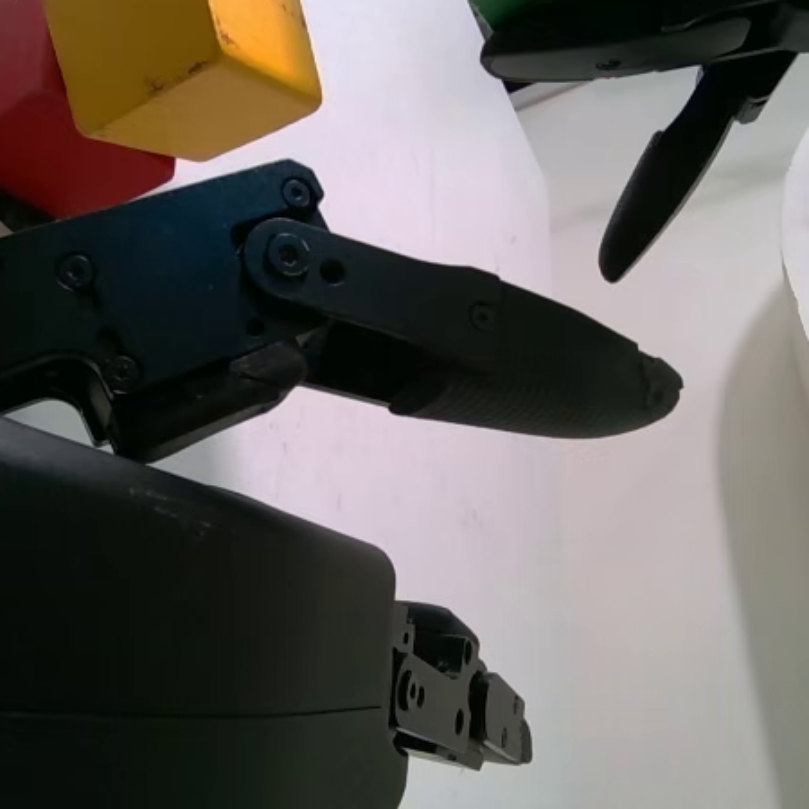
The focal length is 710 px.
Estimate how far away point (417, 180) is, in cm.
51.0
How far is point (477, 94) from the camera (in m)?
0.681
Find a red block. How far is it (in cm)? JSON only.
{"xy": [11, 133], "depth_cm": 19.1}
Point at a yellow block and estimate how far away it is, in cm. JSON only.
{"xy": [184, 53], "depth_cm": 16.1}
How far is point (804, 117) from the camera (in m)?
0.804
